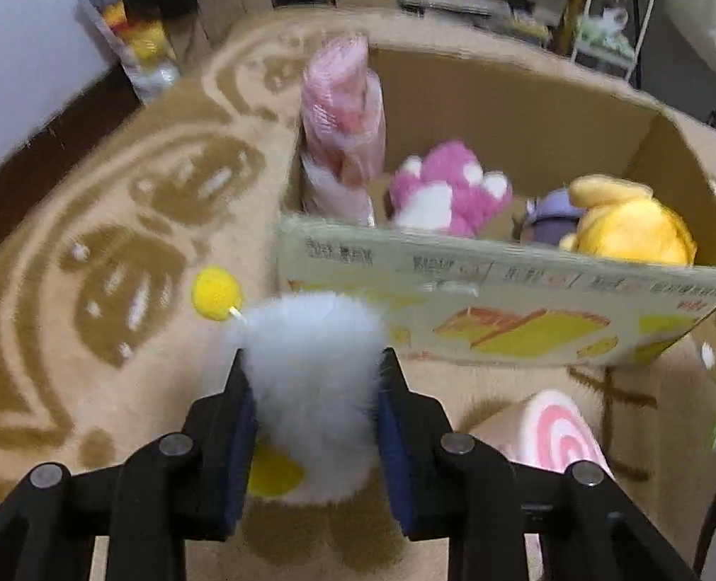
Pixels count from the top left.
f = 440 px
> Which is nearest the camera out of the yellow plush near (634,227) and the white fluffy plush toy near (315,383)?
The white fluffy plush toy
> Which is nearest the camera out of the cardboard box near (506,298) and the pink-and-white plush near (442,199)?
The cardboard box
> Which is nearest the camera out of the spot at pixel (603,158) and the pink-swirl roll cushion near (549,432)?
The pink-swirl roll cushion near (549,432)
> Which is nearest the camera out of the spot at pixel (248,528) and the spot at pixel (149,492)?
The spot at pixel (149,492)
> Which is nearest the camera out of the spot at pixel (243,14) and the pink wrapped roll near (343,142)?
The pink wrapped roll near (343,142)
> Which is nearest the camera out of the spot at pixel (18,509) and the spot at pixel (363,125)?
The spot at pixel (18,509)
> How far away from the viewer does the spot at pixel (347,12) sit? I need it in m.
0.540 m
